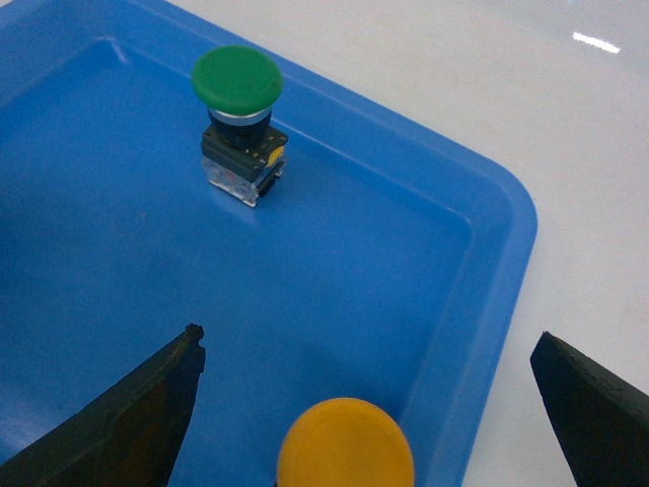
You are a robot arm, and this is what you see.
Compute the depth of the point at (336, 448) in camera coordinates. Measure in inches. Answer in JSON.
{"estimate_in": 4.5}

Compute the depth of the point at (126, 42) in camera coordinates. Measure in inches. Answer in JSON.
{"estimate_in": 10.6}

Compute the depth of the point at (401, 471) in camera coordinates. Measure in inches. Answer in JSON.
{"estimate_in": 4.5}

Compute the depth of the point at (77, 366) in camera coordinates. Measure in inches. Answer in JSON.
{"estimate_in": 7.1}

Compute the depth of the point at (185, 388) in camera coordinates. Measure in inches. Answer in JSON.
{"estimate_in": 3.5}

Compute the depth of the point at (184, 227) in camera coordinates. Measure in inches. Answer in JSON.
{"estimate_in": 8.5}

